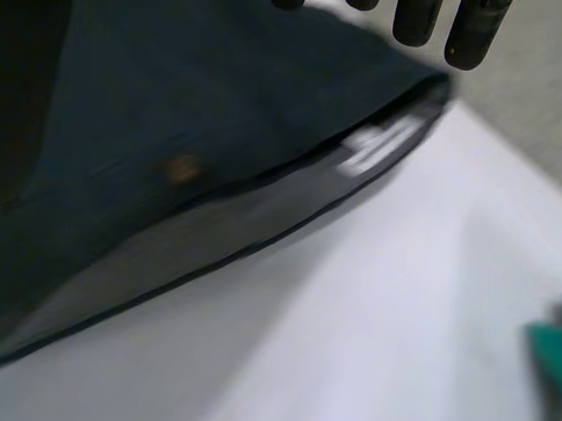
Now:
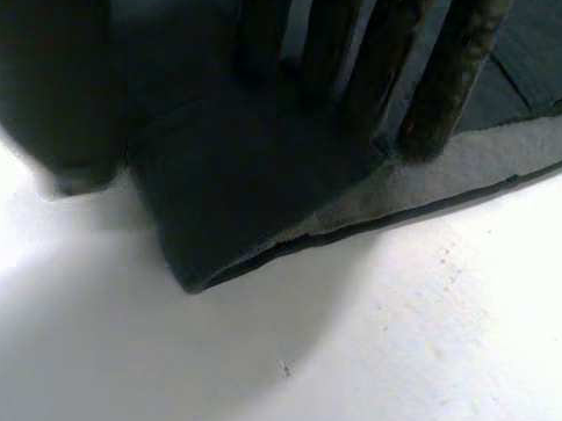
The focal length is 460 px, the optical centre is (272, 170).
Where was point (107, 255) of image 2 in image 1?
out of view
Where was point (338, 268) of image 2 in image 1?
[14, 385]
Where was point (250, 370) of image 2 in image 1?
out of view
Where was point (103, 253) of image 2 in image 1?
out of view
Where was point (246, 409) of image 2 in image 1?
out of view
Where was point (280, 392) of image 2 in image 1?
out of view
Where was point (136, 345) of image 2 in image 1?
out of view
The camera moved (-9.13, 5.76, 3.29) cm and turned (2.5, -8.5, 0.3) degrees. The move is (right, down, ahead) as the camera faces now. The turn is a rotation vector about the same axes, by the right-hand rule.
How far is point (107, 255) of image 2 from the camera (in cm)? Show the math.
In image 1: out of view, so can't triangulate
Estimated depth ~ 12.6 cm
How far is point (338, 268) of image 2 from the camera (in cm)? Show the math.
In image 1: (14, 385)
Lens distortion: small
Without the rotation = (14, 385) rotated by (-2.5, 8.5, -0.3) degrees = (94, 395)
Disparity in x = 94 - 338 = -244 px
Pixels from centre = 94 - 272 = -178 px
Depth = (focal length * move right - pixels from centre * move ahead) / disparity = (460 * (-9.13) - (-178) * 3.29) / (-244) = (-4199.8 - (-585.62)) / (-244) = -3614.18 / (-244) = 14.8 cm
